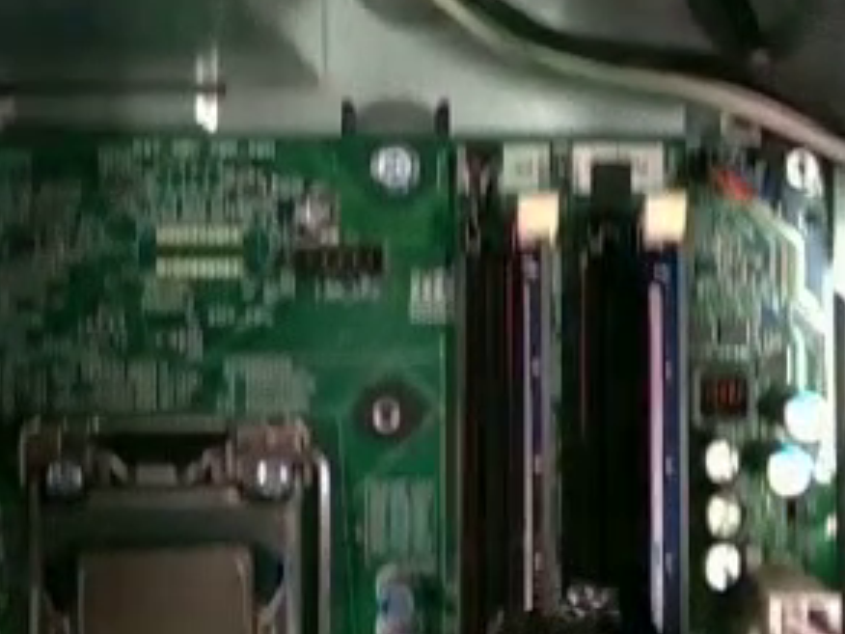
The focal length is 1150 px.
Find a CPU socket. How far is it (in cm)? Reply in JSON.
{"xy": [180, 568], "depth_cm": 19.5}
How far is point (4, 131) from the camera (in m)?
0.20
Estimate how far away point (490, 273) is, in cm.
19.9
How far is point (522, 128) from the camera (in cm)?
21.3
